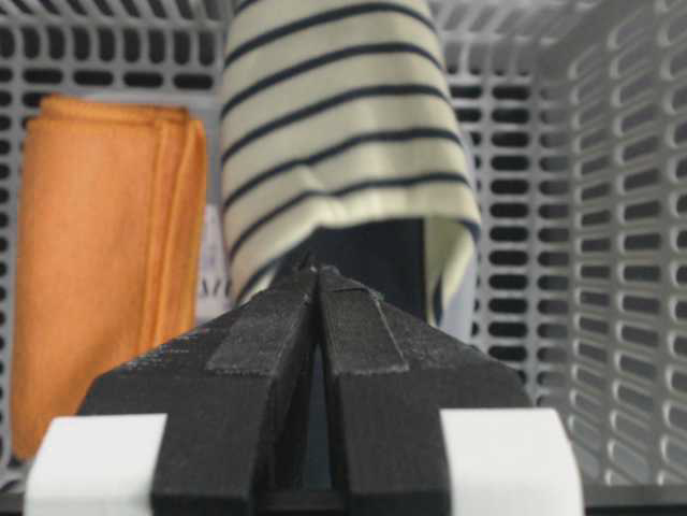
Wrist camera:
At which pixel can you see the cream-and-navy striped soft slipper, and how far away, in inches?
(345, 140), 11.2 in
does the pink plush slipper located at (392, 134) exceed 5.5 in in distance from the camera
No pink plush slipper in view, so I can't say.
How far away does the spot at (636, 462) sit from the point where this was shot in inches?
13.3 in
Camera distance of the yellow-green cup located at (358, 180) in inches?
This image doesn't seem to have a yellow-green cup in it.
